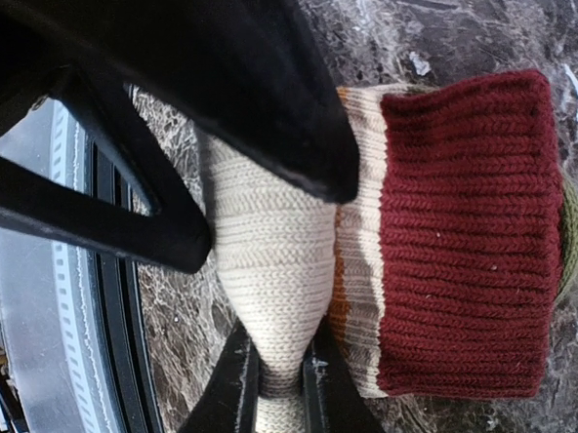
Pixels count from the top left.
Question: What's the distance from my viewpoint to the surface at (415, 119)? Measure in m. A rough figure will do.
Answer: About 0.07 meters

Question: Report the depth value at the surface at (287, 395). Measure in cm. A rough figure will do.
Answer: About 7 centimeters

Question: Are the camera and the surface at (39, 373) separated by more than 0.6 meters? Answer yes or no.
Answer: No

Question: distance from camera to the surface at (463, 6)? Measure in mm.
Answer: About 72 millimeters

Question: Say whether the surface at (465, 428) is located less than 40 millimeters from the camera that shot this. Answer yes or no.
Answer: No

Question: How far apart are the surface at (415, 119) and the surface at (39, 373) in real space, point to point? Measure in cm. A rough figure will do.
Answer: About 42 centimeters

